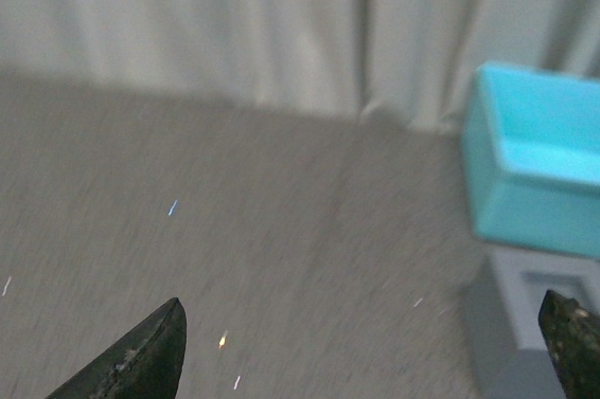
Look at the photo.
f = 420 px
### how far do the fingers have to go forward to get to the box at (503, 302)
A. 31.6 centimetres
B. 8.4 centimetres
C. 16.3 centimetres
C

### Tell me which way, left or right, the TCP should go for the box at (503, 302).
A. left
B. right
B

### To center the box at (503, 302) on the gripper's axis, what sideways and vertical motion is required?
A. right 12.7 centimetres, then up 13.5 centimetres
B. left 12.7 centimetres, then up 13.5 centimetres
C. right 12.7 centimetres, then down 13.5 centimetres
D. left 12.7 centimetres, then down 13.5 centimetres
C

